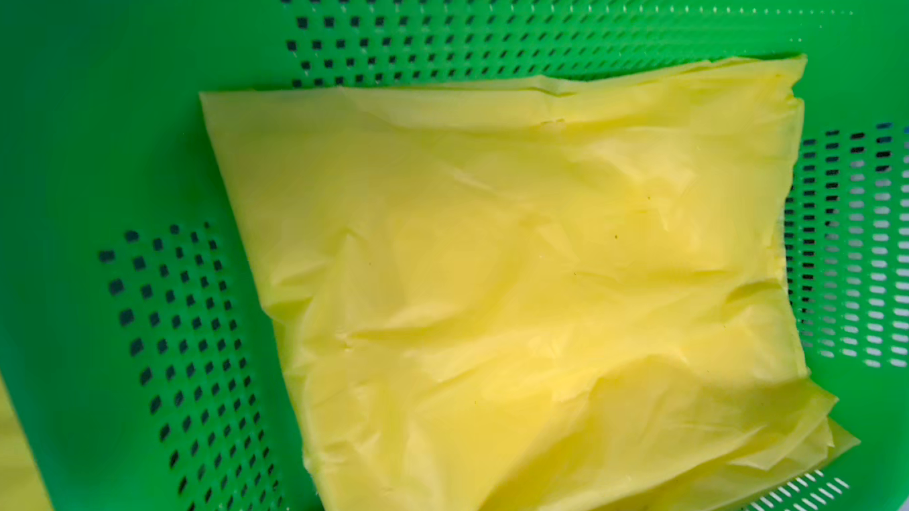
In the approach direction, what's the distance between the fingertips and the raincoat @ [537, 263]? Roughly is fine. Write numbers in words. Answer: Four inches
The basket @ [49, 146]: lateral and vertical shift needed to align the TCP? Roughly is fine. Write numbers in words. Answer: Left by four inches, then up by two inches
am i left of the raincoat @ [537, 263] Answer: Yes
